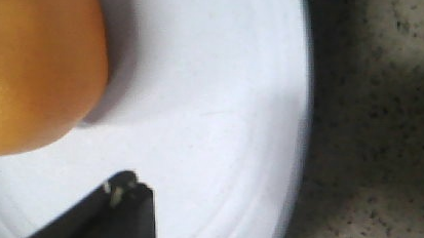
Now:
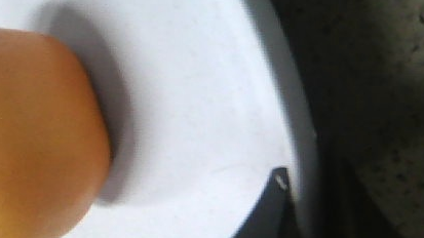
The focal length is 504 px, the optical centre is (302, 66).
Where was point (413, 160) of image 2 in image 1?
[328, 105]
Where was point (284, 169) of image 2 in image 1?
moved
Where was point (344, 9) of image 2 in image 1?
out of view
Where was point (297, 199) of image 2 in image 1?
on the gripper
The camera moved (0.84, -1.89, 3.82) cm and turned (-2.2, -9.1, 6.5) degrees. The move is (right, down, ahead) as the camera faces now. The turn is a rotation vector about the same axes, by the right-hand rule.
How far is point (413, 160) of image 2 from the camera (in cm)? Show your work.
Same point in image 1: (328, 105)
Lens distortion: small
With the camera's turn undone = (328, 105) rotated by (2.2, 9.1, -6.5) degrees = (413, 78)
Shift in y = 78 - 160 = -82 px
Pixels from centre = 78 - 66 = 12 px
Depth = (focal length * move down - pixels from centre * move ahead) / shift = (504 * (-1.89) - 12 * 3.82) / (-82) = (-952.56 - 45.84) / (-82) = -998.4 / (-82) = 12.2 cm
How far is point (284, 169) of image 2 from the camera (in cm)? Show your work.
Same point in image 1: it moved, so can't triangulate
Depth ~ 10.8 cm
